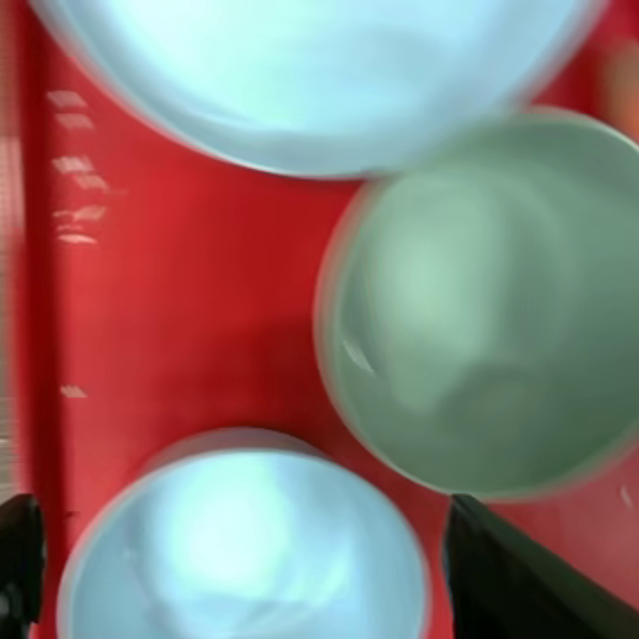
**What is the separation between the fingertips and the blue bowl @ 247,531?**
roughly 5.6 inches

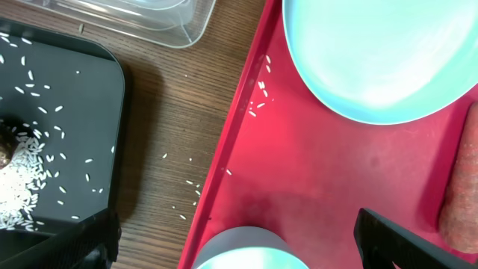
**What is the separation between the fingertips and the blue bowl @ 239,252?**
roughly 4.1 inches

